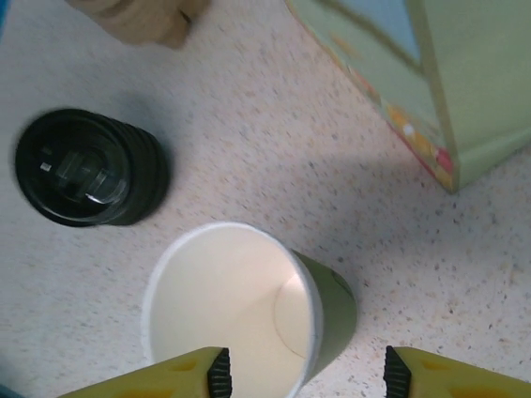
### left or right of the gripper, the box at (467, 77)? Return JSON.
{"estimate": "right"}

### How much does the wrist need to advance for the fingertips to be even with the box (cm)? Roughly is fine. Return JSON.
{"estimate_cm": 6}

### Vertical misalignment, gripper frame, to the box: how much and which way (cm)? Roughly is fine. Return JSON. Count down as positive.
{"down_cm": -6}

